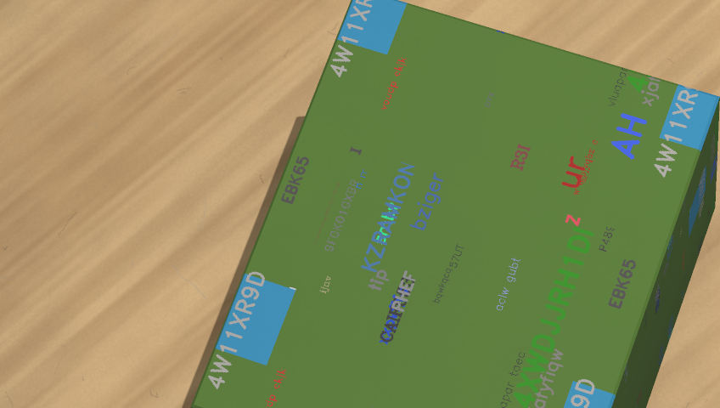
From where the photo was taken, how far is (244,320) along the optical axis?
745 millimetres

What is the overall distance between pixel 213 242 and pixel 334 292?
0.394 ft

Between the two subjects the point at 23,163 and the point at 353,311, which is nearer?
the point at 353,311

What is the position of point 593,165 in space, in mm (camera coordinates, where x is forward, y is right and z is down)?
(748, 65, -11)

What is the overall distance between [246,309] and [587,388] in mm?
97

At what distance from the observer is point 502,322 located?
0.737 m

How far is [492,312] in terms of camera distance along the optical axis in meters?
0.738

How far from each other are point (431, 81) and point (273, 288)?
75mm

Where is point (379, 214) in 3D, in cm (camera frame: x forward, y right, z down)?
(75.1, 0.6, 0.3)

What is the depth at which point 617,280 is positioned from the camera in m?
0.737

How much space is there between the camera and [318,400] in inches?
28.94

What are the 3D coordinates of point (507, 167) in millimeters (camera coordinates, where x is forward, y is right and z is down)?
(751, 41, -10)

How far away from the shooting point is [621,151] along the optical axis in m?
0.749

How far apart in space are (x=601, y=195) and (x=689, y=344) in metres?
0.102

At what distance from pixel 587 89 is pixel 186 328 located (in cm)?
16.7

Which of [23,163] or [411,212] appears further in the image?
[23,163]

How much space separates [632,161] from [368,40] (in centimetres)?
8.4

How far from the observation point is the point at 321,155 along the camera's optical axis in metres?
0.758

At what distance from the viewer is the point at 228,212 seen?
86.0cm

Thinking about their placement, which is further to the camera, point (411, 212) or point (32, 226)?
point (32, 226)

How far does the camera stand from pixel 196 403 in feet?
2.424
